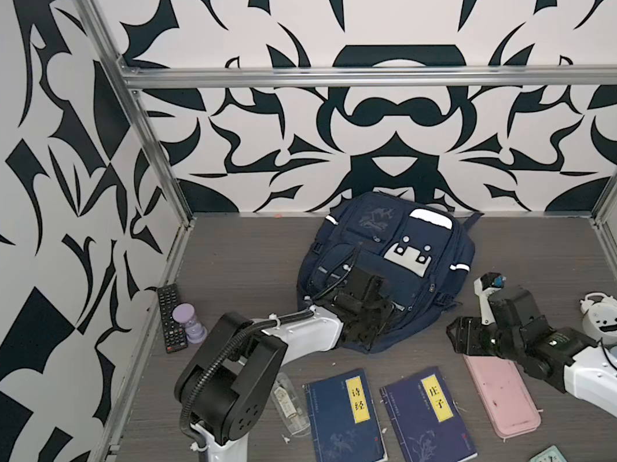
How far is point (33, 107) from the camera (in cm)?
71.8
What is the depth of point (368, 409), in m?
0.876
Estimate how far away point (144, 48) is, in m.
0.923
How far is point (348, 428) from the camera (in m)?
0.856
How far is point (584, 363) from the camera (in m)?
0.571
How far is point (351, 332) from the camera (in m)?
0.734
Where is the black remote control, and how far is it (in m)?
(168, 295), 1.040 m
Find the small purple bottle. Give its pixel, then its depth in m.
(185, 314), 0.922 m
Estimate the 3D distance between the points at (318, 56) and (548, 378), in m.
0.775
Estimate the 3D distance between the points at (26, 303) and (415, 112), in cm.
86.0
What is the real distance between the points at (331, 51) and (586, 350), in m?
0.758
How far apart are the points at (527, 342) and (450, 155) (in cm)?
63.8
